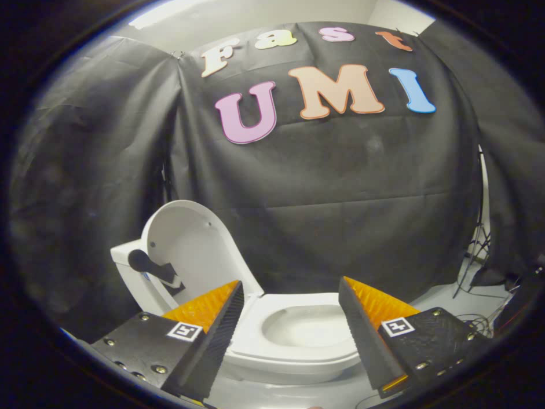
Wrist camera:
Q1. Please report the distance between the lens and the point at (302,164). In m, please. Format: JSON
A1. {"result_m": 0.75}

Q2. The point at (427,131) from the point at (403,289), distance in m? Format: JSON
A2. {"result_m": 0.82}

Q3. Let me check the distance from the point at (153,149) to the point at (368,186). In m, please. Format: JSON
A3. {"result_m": 0.95}

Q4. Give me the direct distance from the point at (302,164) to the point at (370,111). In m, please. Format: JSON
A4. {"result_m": 0.39}

